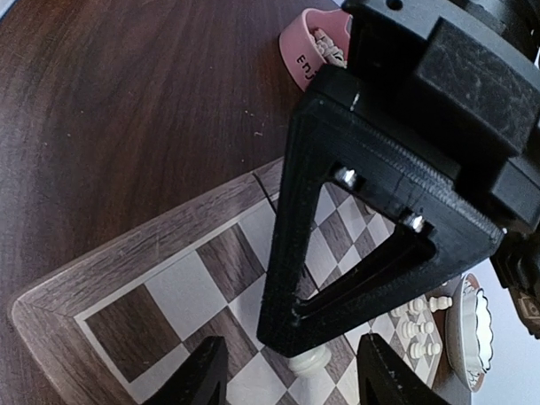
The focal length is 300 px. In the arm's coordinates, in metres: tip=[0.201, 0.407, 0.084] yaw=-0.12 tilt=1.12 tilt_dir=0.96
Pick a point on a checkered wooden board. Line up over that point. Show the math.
Checkered wooden board: at (201, 293)
Going straight down, the gripper lands at: (293, 351)
Error right in the picture ≈ -0.012 m
Error up in the picture ≈ 0.024 m
Picture right, in the arm's axes = (cos(yaw), sin(yaw)) = (cos(-0.12), sin(-0.12)) = (0.993, -0.120)
Picture up, in the arm's axes = (-sin(yaw), cos(yaw)) = (0.120, 0.993)
Move = error right × picture right + error up × picture up = -0.012 × (0.993, -0.120) + 0.024 × (0.120, 0.993) = (-0.009, 0.025) m
New position = tip + move = (0.201, 0.407) + (-0.009, 0.025) = (0.192, 0.432) m
Length of the move = √((-0.009)² + 0.025²) = 0.027 m
Lined up before moving (within 0.02 m)? 0.027 ≥ 0.02, so no
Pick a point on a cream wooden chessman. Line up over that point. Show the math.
Cream wooden chessman: at (418, 349)
Going straight down, the gripper lands at: (293, 351)
Error right in the picture ≈ 0.205 m
Error up in the picture ≈ -0.015 m
Picture right, in the arm's axes = (cos(yaw), sin(yaw)) = (cos(-0.12), sin(-0.12)) = (0.993, -0.120)
Picture up, in the arm's axes = (-sin(yaw), cos(yaw)) = (0.120, 0.993)
Move = error right × picture right + error up × picture up = 0.205 × (0.993, -0.120) + (-0.015) × (0.120, 0.993) = (0.202, -0.039) m
New position = tip + move = (0.201, 0.407) + (0.202, -0.039) = (0.403, 0.368) m
Length of the move = √(0.202² + (-0.039)²) = 0.206 m
Lined up before moving (within 0.02 m)? 0.206 ≥ 0.02, so no
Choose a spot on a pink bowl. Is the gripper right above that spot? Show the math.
Pink bowl: at (302, 58)
Going straight down, the gripper lands at: (293, 351)
Error right in the picture ≈ 0.059 m
Error up in the picture ≈ 0.247 m
Picture right, in the arm's axes = (cos(yaw), sin(yaw)) = (cos(-0.12), sin(-0.12)) = (0.993, -0.120)
Picture up, in the arm's axes = (-sin(yaw), cos(yaw)) = (0.120, 0.993)
Move = error right × picture right + error up × picture up = 0.059 × (0.993, -0.120) + 0.247 × (0.120, 0.993) = (0.088, 0.238) m
New position = tip + move = (0.201, 0.407) + (0.088, 0.238) = (0.289, 0.645) m
Length of the move = √(0.088² + 0.238²) = 0.254 m
Lined up (within 0.02 m)? 0.254 ≥ 0.02, so no
